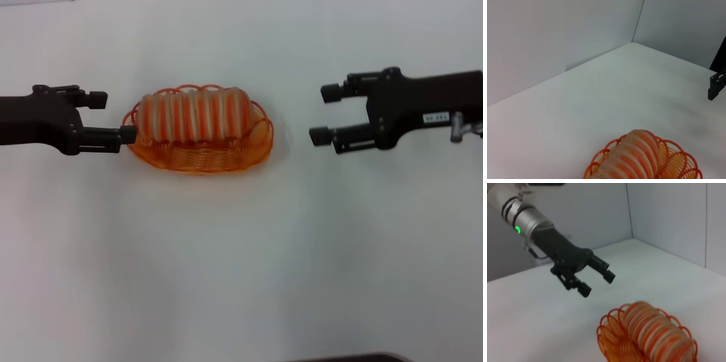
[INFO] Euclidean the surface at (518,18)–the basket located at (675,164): 35.2 cm.
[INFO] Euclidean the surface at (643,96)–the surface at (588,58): 21.3 cm.
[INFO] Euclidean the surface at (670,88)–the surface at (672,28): 32.6 cm.
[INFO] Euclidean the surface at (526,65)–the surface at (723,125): 44.3 cm.
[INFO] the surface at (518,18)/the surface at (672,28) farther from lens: The surface at (672,28).
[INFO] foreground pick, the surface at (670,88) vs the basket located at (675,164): The basket located at (675,164).
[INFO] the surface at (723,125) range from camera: 50.9 cm.
